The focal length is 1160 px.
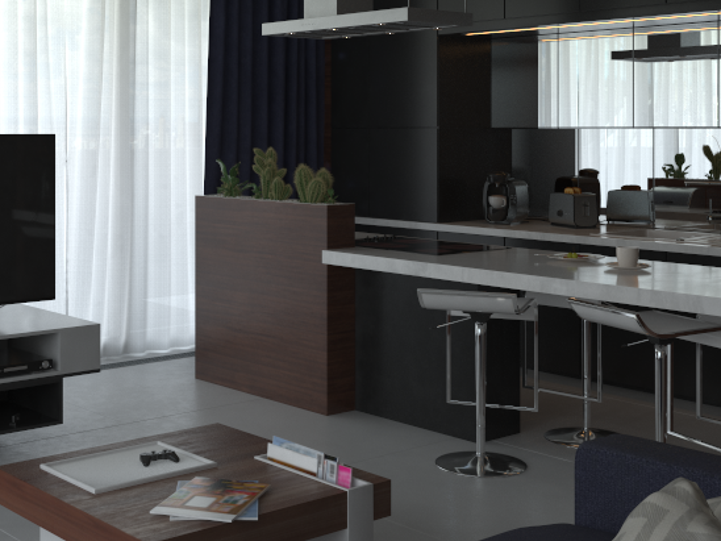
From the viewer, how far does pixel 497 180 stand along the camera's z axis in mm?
6793

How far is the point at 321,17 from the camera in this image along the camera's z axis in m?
5.58

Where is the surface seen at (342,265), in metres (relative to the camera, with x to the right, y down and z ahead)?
(-0.08, -0.03, 5.23)

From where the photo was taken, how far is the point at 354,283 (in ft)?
18.0

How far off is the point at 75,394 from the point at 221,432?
7.26 feet

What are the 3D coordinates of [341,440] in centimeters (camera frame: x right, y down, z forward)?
(-9, 71, 503)

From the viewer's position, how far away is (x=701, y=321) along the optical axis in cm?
420

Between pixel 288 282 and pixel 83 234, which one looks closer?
pixel 288 282

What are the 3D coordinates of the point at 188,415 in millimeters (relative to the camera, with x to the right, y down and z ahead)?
(-789, 660, 5395)

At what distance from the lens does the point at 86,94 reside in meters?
6.38

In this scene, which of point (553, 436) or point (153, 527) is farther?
point (553, 436)

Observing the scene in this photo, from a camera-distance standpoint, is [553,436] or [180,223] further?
[180,223]

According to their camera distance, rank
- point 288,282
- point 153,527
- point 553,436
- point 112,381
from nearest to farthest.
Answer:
point 153,527
point 553,436
point 288,282
point 112,381

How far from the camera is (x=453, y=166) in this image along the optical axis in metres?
6.96

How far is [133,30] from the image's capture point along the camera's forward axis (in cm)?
648

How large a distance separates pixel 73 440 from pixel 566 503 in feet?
6.67

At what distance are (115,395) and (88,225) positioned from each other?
3.72ft

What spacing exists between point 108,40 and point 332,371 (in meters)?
2.40

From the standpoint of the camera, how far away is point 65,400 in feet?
18.5

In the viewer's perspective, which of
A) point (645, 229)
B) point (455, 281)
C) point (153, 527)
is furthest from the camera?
point (645, 229)

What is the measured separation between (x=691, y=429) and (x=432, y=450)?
1226 mm

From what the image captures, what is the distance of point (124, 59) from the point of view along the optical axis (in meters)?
6.51

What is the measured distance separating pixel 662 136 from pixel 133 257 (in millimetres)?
3061
